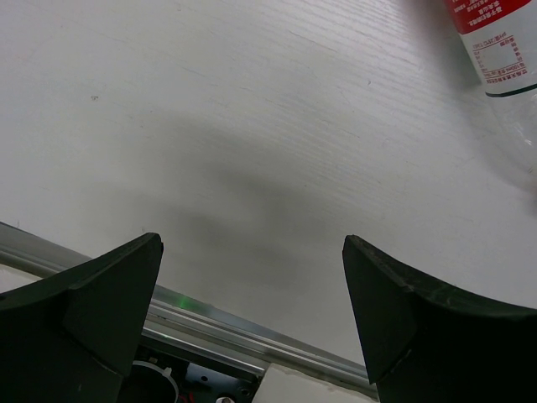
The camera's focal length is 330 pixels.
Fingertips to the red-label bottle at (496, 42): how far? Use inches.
5.8
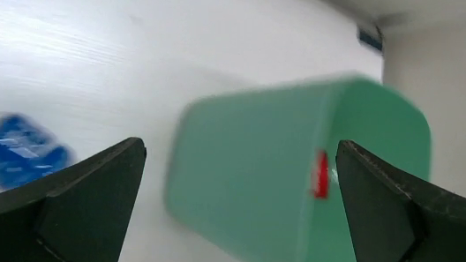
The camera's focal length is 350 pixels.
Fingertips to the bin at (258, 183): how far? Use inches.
6.4
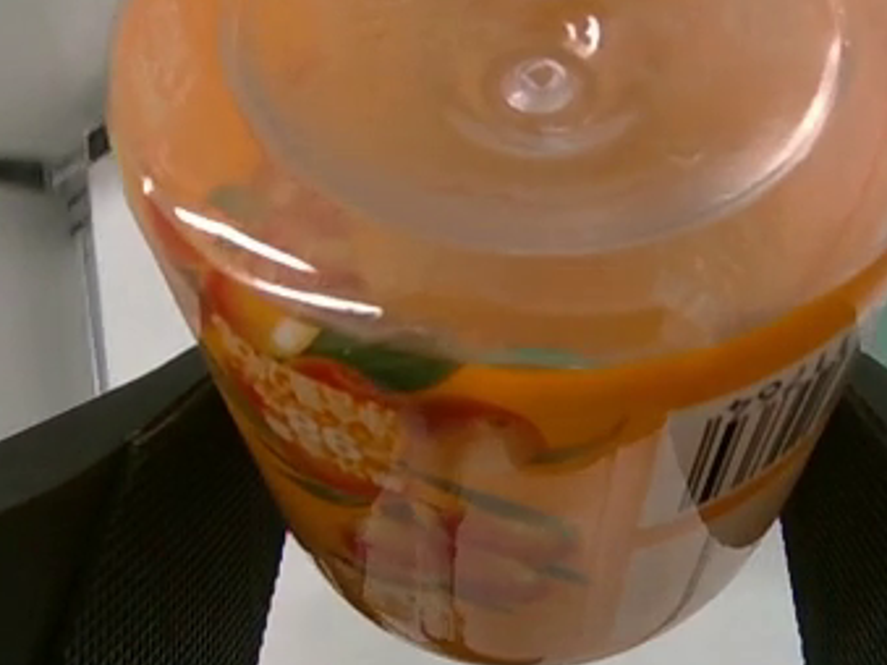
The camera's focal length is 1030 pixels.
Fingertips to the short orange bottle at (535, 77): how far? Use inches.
2.5
